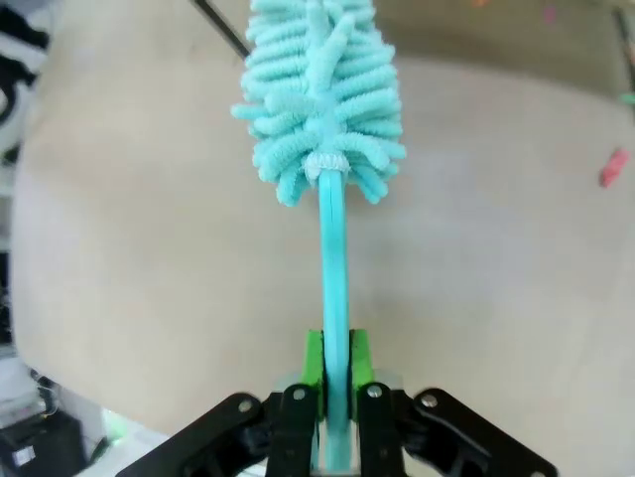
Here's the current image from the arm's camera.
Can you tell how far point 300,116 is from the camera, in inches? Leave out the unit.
4.9

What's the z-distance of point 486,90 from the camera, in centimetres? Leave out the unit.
26.3

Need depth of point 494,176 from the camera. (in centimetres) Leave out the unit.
26.5

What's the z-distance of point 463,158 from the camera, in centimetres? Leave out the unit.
27.3

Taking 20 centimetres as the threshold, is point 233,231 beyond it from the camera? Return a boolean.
true

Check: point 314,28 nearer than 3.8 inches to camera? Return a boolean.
false

